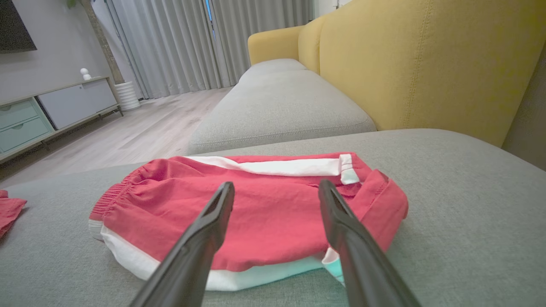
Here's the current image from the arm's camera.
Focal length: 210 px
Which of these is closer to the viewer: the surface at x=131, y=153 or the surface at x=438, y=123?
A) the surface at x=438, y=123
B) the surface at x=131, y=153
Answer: A)
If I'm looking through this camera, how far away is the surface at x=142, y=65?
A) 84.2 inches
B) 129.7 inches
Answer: B)
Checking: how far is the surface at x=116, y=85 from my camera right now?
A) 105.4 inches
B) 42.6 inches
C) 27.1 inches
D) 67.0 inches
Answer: A)
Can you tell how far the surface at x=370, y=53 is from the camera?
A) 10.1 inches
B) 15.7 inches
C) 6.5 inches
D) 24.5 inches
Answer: D)
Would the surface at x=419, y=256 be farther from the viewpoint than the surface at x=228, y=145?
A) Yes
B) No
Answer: B)
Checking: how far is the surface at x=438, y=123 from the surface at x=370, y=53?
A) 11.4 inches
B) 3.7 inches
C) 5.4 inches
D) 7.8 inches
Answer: A)
